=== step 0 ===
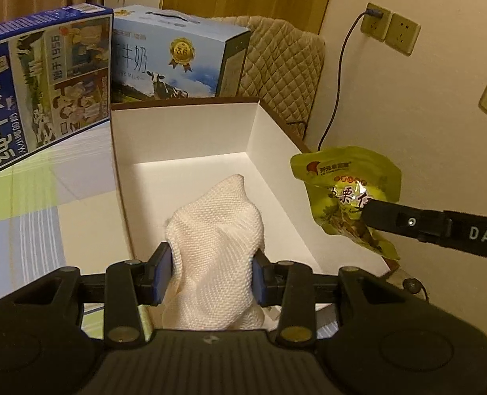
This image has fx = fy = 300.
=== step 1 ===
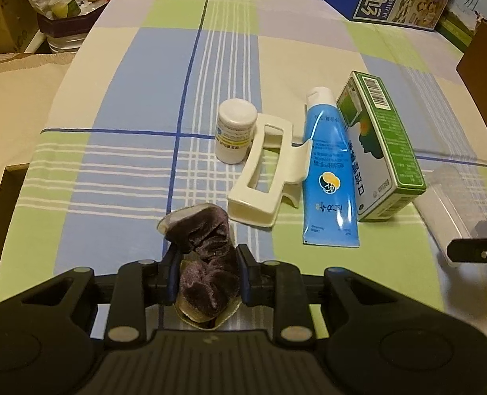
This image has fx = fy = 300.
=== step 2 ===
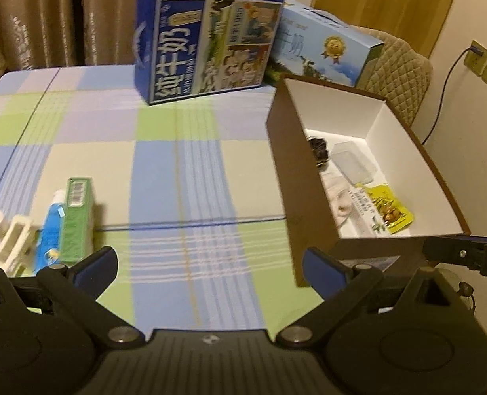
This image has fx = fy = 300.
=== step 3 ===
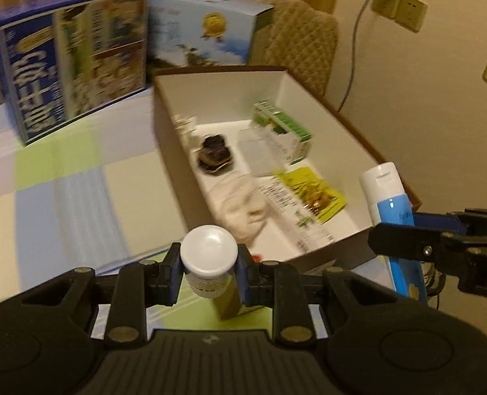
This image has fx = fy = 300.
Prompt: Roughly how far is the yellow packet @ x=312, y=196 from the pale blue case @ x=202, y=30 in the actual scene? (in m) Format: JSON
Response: {"result_m": 0.351}

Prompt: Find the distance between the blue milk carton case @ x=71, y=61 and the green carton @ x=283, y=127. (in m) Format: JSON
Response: {"result_m": 0.367}

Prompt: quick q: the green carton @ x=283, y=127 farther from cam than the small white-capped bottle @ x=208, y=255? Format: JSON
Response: {"result": true}

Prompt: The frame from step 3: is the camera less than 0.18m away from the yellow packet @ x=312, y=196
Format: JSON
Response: {"result": false}

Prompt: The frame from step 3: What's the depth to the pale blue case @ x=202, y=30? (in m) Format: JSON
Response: {"result_m": 0.473}

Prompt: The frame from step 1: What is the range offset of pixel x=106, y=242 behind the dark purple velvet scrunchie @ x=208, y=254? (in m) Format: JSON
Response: {"result_m": 0.045}

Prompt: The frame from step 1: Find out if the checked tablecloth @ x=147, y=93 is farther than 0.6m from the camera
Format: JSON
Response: {"result": false}

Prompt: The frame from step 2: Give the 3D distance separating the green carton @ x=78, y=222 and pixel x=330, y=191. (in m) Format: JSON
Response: {"result_m": 0.328}

